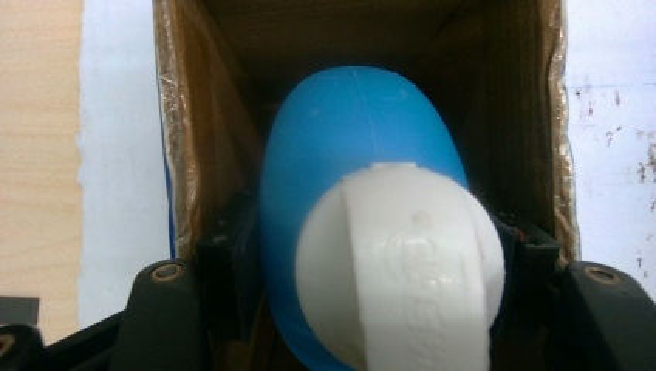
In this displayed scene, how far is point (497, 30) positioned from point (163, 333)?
11.7 centimetres

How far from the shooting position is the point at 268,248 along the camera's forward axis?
0.265 feet

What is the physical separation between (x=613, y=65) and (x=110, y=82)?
386 mm

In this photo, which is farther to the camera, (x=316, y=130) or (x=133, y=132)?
(x=133, y=132)

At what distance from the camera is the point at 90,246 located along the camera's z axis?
25.0 cm

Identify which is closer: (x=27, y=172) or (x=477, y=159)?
(x=477, y=159)

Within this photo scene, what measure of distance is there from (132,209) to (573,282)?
26.8 centimetres

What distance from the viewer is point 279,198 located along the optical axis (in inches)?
3.10

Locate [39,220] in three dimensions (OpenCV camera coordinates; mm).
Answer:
(-222, 26, 256)

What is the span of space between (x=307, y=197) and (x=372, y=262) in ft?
0.083

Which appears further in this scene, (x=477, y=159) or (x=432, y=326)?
(x=477, y=159)

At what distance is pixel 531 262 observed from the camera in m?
0.068

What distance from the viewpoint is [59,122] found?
257 millimetres

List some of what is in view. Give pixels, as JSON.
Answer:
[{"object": "bottle", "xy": [356, 178]}]

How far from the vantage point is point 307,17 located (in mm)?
102

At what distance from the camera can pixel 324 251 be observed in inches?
2.39

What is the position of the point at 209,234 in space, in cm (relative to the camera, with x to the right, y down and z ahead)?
(-2.5, 1.0, 7.1)

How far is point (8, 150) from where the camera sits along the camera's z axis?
258 millimetres
